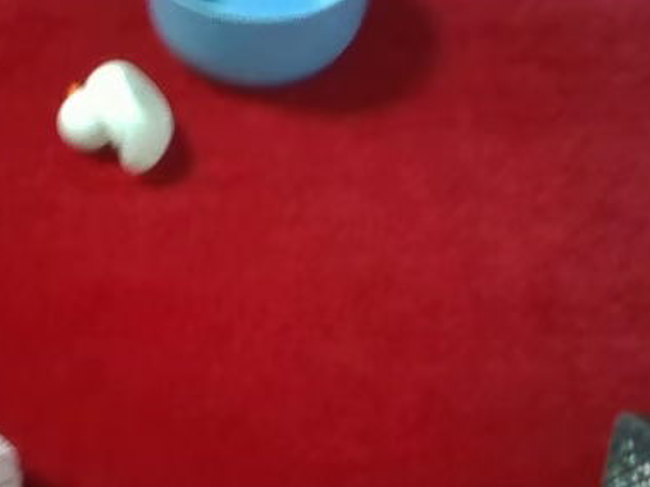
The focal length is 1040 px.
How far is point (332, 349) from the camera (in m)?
0.428
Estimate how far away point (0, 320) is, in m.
0.438
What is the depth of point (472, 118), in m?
0.498
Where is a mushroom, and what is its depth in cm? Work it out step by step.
Position in the image: (118, 110)
Opposite edges: (70, 89), (169, 138)
Span in pixels = sqrt((169 - 70)^2 + (138 - 89)^2) = 110 px
Actual span ≈ 5.2 cm
Depth = focal length * actual span / span in pixels = 1040 * 5.2 / 110 = 49.2 cm
